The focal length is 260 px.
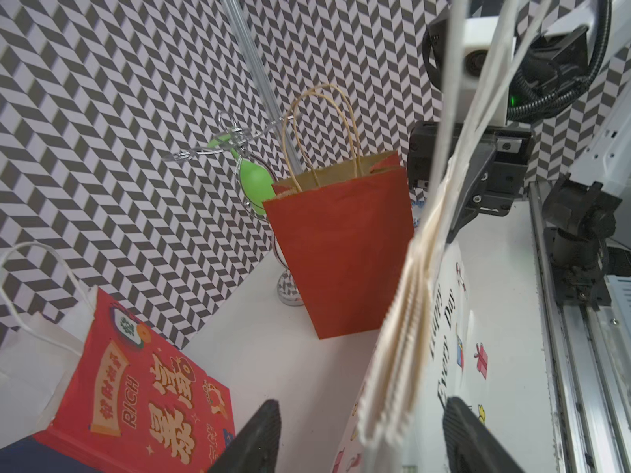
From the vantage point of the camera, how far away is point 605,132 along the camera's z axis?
12.96 inches

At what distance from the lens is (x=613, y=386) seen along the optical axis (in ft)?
0.886

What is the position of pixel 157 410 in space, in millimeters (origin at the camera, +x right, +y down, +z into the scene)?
(-164, 173, 292)

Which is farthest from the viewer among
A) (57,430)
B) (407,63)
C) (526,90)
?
(407,63)

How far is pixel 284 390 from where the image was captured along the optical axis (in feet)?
1.433

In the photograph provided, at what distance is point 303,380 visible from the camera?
0.440 meters

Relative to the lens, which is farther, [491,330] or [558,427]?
[491,330]

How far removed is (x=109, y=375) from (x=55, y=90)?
17.40 inches

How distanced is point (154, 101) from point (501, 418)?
2.560 ft

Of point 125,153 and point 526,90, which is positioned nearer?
point 526,90

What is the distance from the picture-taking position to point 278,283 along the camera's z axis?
64.5 centimetres

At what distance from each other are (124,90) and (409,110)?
2.018ft

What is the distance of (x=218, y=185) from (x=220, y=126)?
14.2 centimetres

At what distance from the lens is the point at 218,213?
2.347 ft

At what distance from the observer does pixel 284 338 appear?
0.529 m

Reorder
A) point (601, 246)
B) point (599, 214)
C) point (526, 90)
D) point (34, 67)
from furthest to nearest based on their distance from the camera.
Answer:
point (34, 67) → point (601, 246) → point (599, 214) → point (526, 90)

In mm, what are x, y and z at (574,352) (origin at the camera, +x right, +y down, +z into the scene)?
(359, 150, 314)

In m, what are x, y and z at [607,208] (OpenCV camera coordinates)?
(0.423, -0.040, 0.335)

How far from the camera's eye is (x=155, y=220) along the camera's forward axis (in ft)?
1.946

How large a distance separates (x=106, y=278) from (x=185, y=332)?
0.193 meters

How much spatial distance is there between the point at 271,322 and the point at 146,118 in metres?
0.454

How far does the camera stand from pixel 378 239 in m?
0.384

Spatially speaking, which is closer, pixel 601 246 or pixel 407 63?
pixel 601 246
